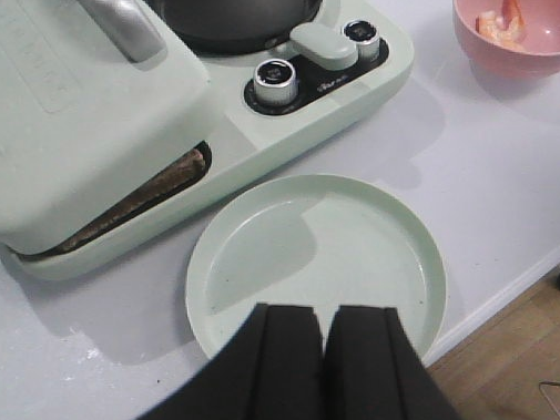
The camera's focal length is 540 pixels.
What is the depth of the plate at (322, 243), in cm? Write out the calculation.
Real size ≈ 18.3 cm
Edge pixels: (188, 266), (442, 265)
Size in pixels = √((442 - 188)² + (266 - 265)²) = 254 px
Distance = focal length · real size / size in pixels = 540 · 18.3 / 254 = 38.9 cm
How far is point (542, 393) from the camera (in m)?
1.156
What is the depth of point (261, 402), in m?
0.082
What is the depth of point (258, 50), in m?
0.449
